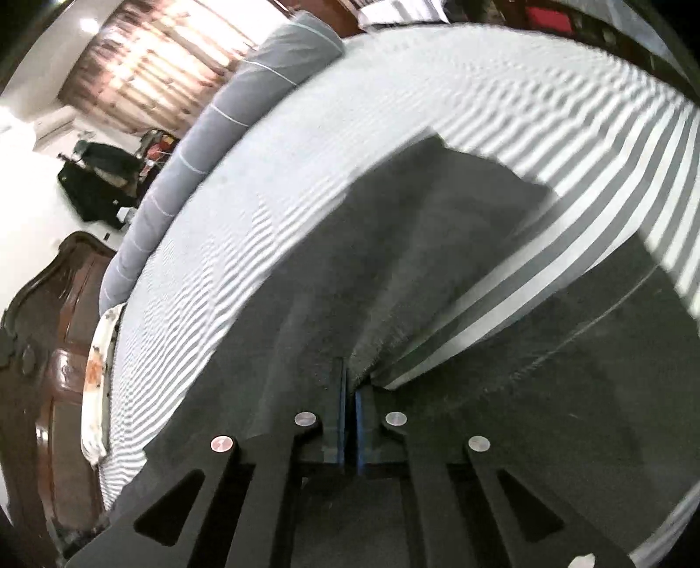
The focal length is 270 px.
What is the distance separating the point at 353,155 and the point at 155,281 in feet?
2.046

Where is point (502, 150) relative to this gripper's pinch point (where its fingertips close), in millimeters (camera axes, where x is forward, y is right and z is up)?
(27, 115, 146)

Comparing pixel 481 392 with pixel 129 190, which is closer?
pixel 481 392

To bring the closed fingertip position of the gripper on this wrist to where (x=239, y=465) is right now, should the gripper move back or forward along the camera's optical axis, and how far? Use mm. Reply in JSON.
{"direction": "back", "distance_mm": 68}

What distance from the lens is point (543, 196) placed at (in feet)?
0.417

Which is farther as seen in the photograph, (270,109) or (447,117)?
(270,109)

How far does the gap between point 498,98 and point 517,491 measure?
29.4 cm

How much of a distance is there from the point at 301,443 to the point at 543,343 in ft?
0.398

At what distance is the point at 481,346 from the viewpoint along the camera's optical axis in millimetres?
130

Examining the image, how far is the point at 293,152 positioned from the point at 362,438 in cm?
39.2

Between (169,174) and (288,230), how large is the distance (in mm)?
772

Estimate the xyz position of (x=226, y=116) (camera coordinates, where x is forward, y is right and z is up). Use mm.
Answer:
(617, -367, 541)

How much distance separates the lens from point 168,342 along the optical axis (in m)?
0.360

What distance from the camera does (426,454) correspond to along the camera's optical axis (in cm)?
6.3

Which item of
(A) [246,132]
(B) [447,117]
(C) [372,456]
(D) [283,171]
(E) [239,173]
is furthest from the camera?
(A) [246,132]

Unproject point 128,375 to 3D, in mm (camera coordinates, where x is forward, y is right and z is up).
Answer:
(483, -545, -198)

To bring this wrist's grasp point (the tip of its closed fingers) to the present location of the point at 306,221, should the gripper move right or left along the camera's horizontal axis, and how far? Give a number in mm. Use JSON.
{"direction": "left", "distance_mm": 41}

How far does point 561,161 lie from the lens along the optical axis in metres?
0.125

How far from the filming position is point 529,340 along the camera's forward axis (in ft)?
0.380

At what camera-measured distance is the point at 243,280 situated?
0.276m

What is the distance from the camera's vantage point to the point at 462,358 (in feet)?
0.433

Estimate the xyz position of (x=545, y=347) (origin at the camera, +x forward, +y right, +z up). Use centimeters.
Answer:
(10.9, 10.0, -2.6)

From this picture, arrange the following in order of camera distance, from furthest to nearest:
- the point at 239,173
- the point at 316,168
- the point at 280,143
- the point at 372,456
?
the point at 239,173, the point at 280,143, the point at 316,168, the point at 372,456

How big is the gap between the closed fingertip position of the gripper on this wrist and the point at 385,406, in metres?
0.040

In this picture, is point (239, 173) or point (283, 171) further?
point (239, 173)

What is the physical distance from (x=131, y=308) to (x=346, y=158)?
3.042 feet

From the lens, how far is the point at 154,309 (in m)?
0.482
